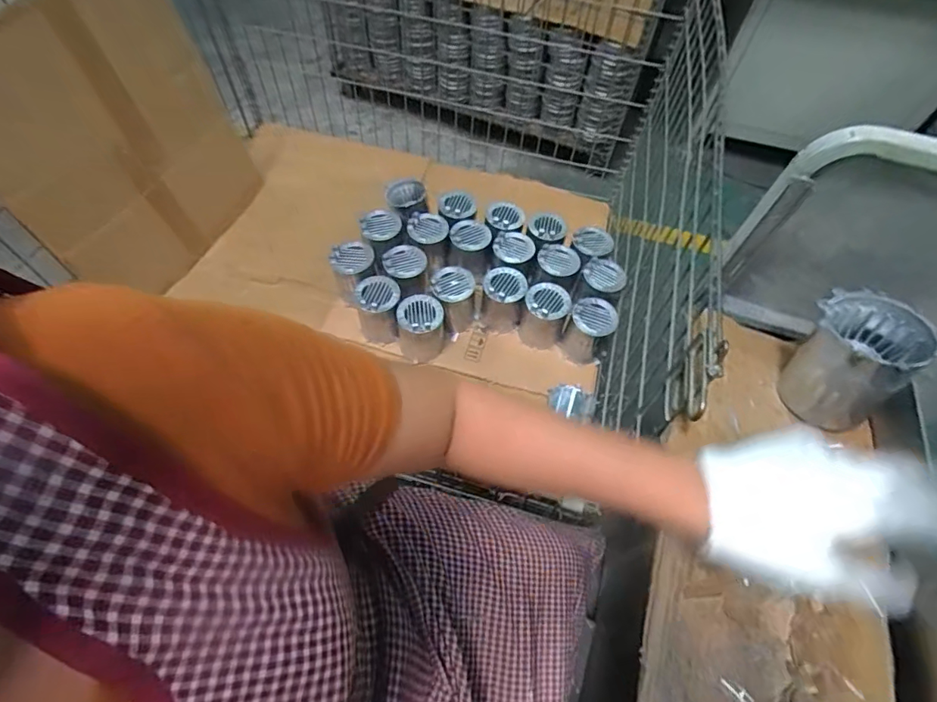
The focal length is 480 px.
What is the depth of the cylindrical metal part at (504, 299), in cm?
100.4
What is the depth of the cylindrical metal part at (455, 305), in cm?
99.8
